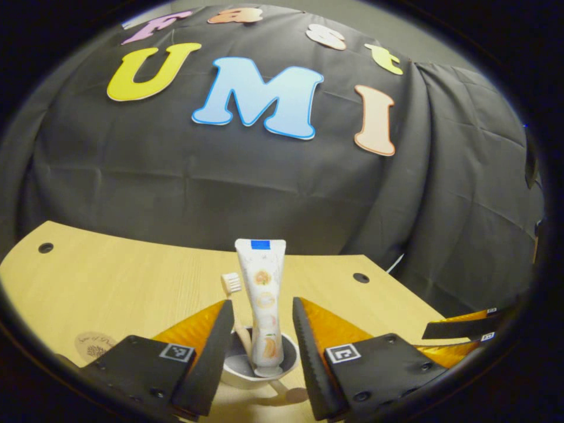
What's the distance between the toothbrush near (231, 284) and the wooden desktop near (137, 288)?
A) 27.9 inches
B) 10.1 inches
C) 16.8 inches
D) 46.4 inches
B

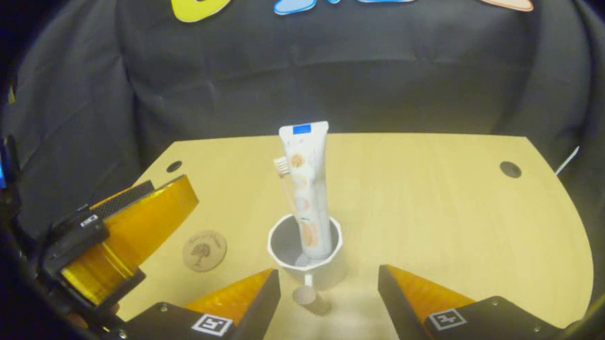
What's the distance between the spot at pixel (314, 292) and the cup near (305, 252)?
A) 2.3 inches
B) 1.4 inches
A

